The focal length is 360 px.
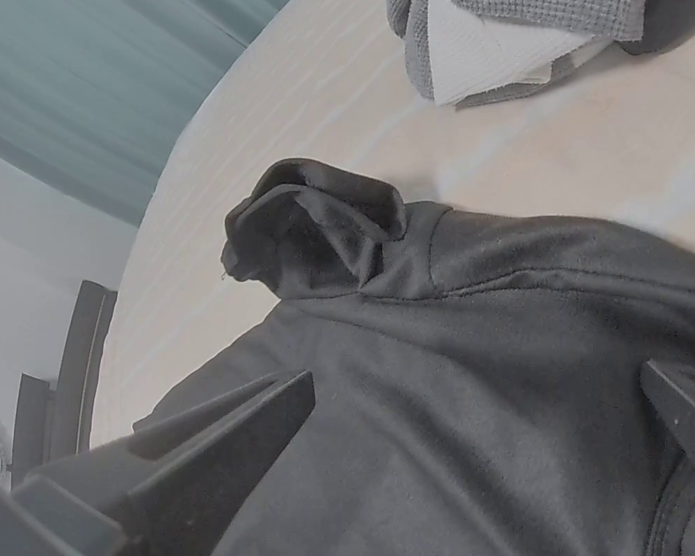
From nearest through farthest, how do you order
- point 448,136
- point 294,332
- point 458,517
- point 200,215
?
point 458,517, point 448,136, point 294,332, point 200,215

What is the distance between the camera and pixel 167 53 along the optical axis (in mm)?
1375

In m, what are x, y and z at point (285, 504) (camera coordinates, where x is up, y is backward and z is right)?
(-0.124, -0.196, -0.040)

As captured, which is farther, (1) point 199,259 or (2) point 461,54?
(1) point 199,259

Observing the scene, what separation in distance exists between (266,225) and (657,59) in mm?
200

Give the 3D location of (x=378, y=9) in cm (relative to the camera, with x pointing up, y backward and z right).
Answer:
(28.4, -32.5, 1.6)

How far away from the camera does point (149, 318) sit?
605 millimetres

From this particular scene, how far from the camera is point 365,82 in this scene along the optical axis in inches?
10.93

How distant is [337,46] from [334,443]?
1.277 ft

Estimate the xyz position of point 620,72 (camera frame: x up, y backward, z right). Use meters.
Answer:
(0.085, -0.106, 0.112)

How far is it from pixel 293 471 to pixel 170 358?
311 mm

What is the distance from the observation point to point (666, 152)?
0.087 m

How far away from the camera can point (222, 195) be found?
1.584 ft

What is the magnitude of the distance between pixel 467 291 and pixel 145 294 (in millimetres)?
724

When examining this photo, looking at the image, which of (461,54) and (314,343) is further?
(314,343)

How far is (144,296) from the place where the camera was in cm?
70.3

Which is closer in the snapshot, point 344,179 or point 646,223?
point 646,223

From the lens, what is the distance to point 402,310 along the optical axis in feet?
0.504

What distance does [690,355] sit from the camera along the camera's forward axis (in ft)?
0.226

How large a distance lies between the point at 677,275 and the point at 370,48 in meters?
0.322

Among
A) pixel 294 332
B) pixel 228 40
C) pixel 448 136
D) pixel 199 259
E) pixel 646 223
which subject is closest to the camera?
pixel 646 223

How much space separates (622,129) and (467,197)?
0.076 metres

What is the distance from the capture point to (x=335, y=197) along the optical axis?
0.151 m
